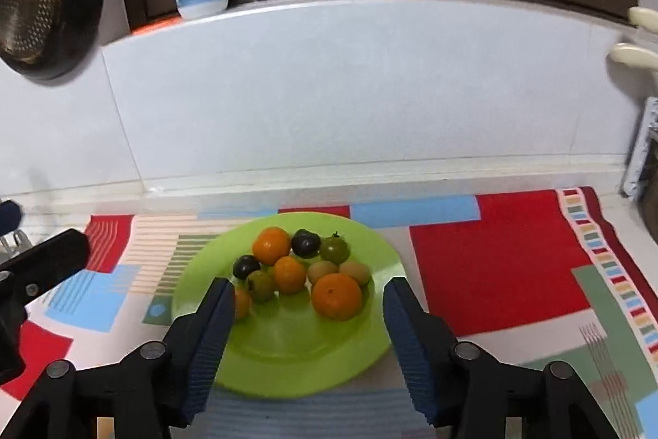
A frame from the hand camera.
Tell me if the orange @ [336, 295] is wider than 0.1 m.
No
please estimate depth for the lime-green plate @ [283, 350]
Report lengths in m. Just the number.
0.260
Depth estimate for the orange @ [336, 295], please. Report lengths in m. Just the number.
0.266
